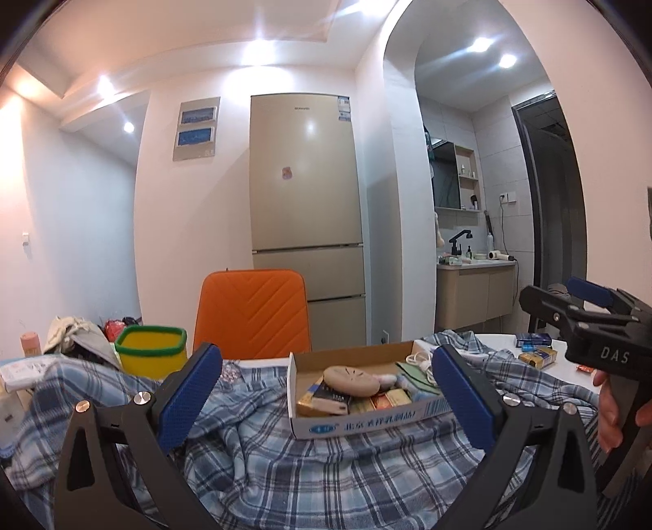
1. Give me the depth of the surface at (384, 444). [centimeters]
23.3
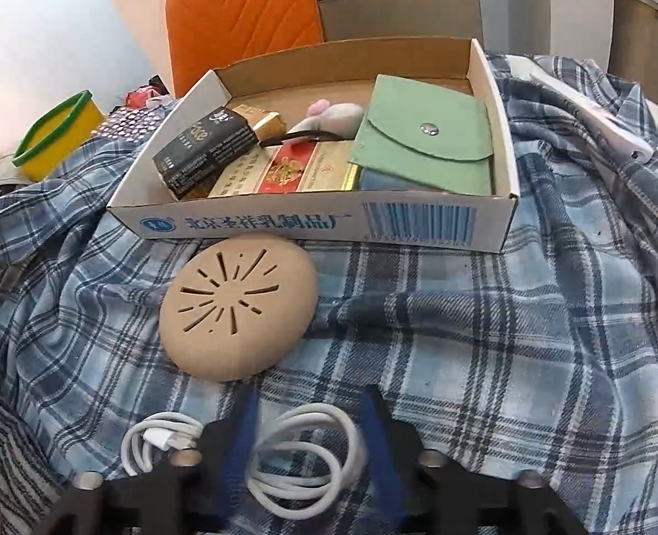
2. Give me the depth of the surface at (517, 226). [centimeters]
15.6
